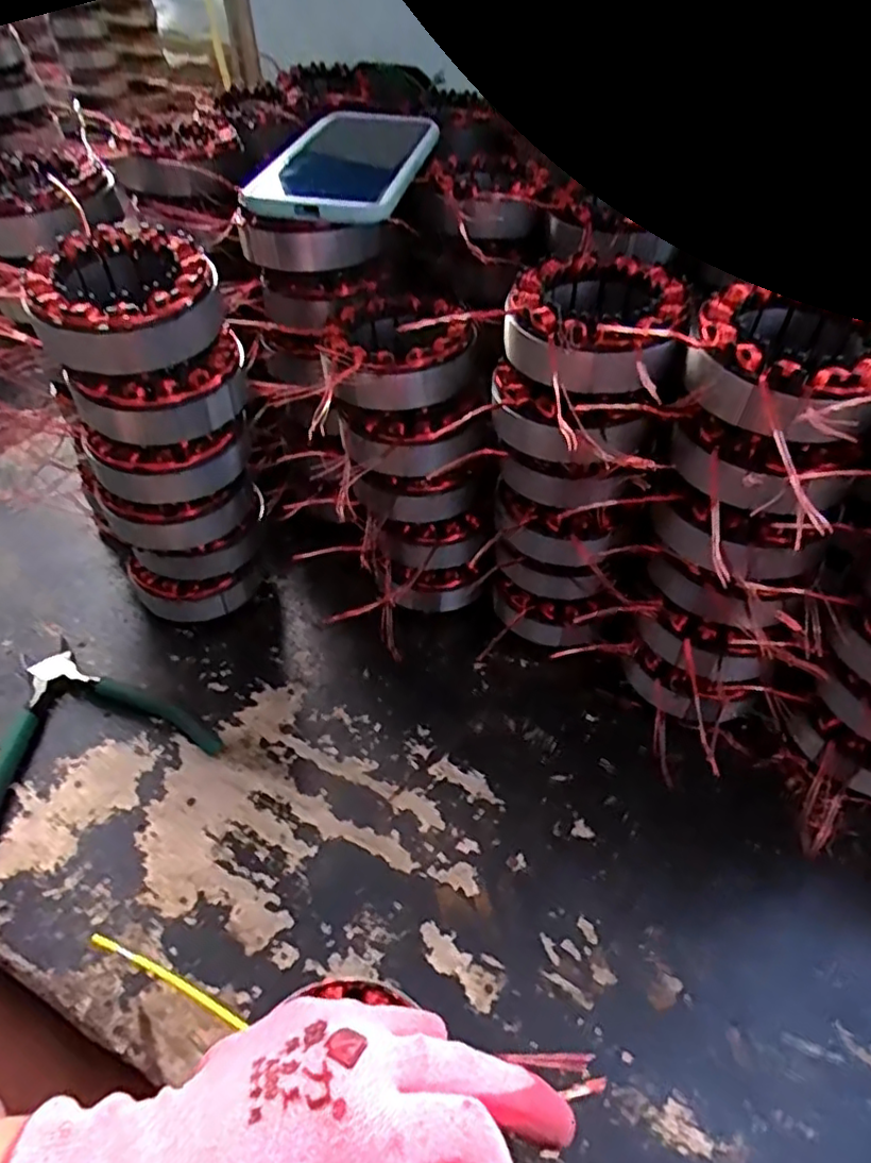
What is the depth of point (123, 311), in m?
0.307
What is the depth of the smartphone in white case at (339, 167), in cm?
40.9
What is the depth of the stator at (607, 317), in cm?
32.1
